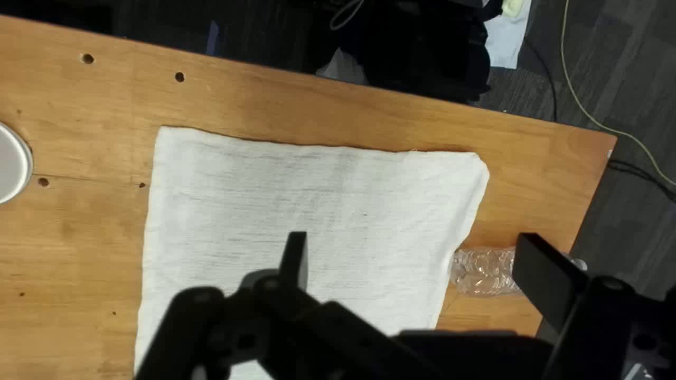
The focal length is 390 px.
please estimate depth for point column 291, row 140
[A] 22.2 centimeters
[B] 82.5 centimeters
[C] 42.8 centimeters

[C] 42.8 centimeters

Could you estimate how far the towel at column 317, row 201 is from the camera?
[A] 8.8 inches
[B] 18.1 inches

[B] 18.1 inches

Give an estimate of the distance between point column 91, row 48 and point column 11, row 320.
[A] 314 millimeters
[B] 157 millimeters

[A] 314 millimeters

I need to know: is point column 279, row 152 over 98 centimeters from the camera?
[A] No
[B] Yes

[A] No

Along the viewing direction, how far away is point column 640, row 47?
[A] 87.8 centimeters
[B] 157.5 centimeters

[B] 157.5 centimeters

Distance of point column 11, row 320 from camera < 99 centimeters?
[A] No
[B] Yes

[B] Yes

